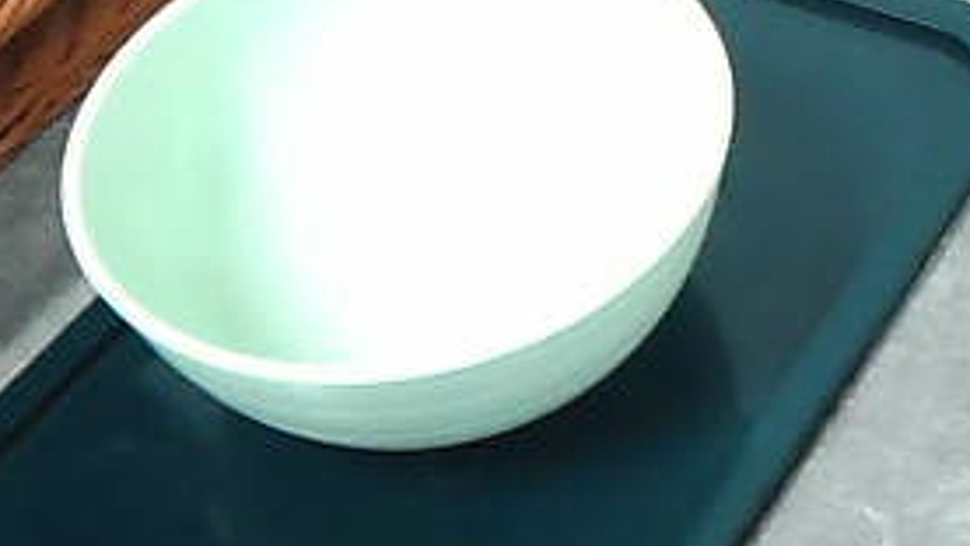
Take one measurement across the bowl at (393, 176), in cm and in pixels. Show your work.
Physical span ≈ 12.9 cm
Edge pixels: (64, 176), (719, 176)
Span in the image = 719 - 64 = 655 px
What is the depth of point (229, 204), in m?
0.352
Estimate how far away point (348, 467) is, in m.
0.339
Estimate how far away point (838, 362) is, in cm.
33.5
